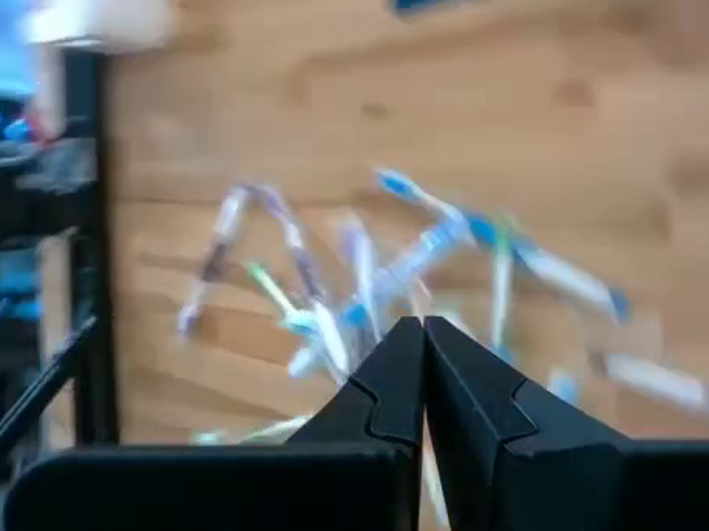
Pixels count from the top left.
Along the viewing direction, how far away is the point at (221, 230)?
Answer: About 47.6 centimetres.
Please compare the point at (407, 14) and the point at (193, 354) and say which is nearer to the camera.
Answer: The point at (407, 14).
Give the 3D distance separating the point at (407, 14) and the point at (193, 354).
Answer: About 38.2 centimetres.
